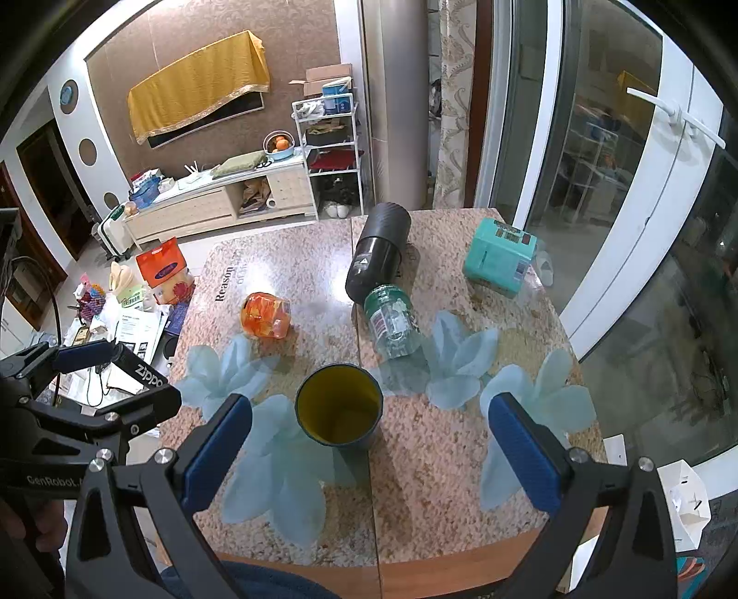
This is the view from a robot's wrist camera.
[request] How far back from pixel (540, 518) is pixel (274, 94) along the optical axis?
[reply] About 111.9 cm
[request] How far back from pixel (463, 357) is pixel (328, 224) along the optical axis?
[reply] About 19.2 cm
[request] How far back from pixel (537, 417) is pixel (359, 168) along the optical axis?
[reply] About 119.2 cm
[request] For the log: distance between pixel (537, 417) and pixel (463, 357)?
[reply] About 13.4 cm
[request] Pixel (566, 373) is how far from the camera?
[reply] About 33.5 cm
